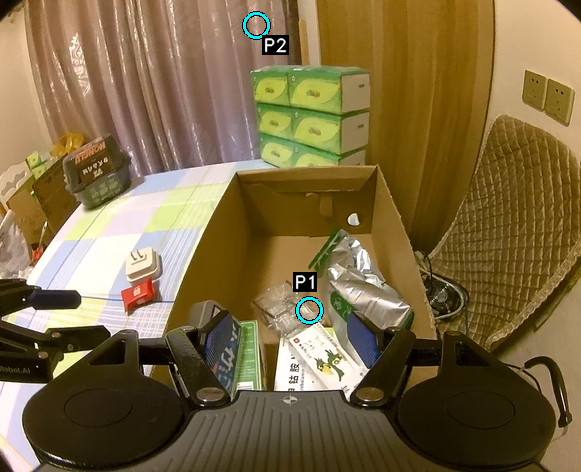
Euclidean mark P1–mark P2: 140.4 cm
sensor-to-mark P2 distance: 100.9 cm
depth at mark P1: 32.0 cm
